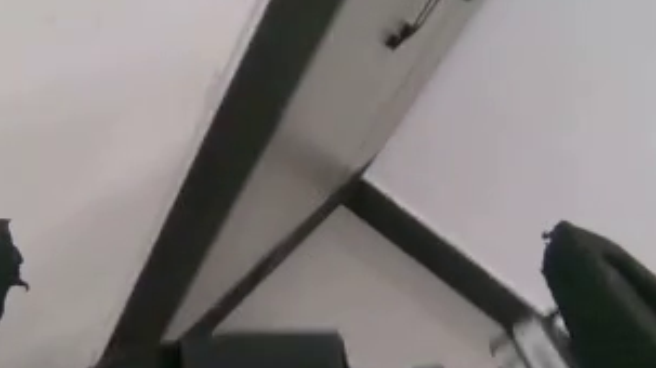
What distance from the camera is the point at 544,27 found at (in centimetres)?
117.0

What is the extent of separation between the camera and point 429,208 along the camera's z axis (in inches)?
52.47

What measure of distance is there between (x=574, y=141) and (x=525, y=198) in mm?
123

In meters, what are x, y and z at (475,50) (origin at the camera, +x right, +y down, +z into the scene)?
(0.230, -0.211, 1.211)

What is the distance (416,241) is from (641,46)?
47.3cm

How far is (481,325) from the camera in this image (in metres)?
1.32

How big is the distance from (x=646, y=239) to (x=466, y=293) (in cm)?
31.0

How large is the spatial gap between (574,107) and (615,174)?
0.13 metres

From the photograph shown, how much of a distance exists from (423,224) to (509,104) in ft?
0.85

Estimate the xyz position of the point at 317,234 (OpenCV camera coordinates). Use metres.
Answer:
(-0.023, 0.089, 1.244)

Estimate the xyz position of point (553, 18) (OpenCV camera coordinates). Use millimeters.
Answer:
(334, -247, 1161)

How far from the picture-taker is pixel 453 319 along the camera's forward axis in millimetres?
1288

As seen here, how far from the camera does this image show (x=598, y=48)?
1.16m

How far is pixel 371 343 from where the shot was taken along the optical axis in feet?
3.66

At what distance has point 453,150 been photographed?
50.37 inches

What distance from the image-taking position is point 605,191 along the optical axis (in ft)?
4.04

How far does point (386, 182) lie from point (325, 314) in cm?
32.8

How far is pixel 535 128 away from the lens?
122.6cm
